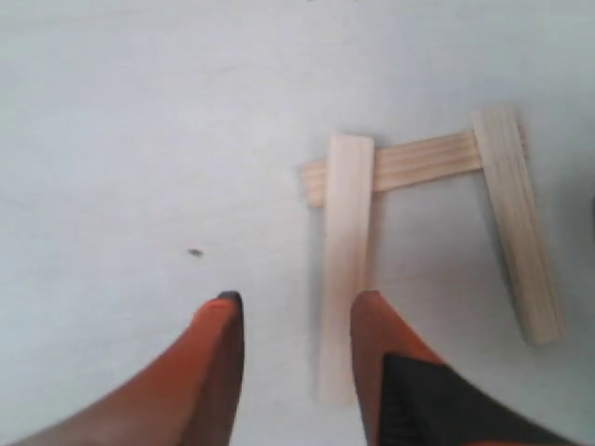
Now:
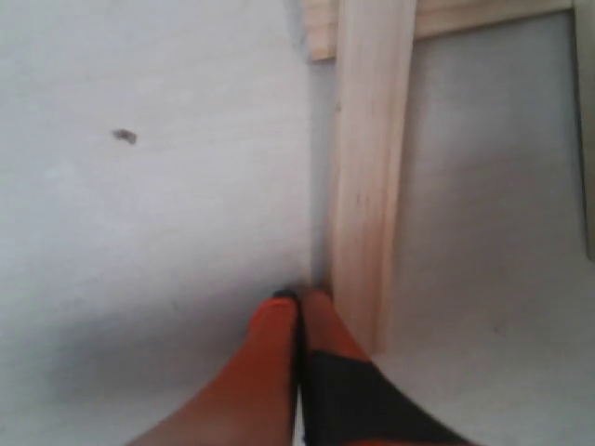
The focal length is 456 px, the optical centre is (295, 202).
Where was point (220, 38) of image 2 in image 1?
[254, 194]
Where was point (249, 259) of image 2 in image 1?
[267, 333]
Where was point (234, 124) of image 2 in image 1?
[261, 245]
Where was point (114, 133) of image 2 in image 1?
[189, 250]
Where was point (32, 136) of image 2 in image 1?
[144, 252]
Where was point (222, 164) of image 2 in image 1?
[252, 270]
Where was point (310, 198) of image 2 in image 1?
[308, 292]
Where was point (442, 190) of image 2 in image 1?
[401, 290]
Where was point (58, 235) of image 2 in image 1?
[152, 312]
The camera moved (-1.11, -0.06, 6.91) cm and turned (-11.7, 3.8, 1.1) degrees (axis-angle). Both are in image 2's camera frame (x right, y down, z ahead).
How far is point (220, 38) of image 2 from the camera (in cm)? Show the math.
In image 1: (254, 194)
Lens distortion: small
Without the rotation = (254, 194) rotated by (11.7, -3.8, -1.1) degrees = (221, 100)
Parallax in y = 100 − 38 = 62 px
Pixels from centre = 100 − 202 = -102 px
Depth = (focal length × move down − pixels from centre × move ahead) ÷ parallax = (456 × (-0.06) − (-102) × 6.91) ÷ 62 = (-27.36 − (-704.82)) ÷ 62 = 677.46 ÷ 62 = 10.9 cm
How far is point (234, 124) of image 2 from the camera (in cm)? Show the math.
In image 1: (261, 245)
Lens distortion: small
Without the rotation = (261, 245) rotated by (11.7, -3.8, -1.1) degrees = (230, 152)
Parallax in y = 152 − 124 = 28 px
Pixels from centre = 152 − 202 = -50 px
Depth = (focal length × move down − pixels from centre × move ahead) ÷ parallax = (456 × (-0.06) − (-50) × 6.91) ÷ 28 = (-27.36 − (-345.5)) ÷ 28 = 318.14 ÷ 28 = 11.4 cm
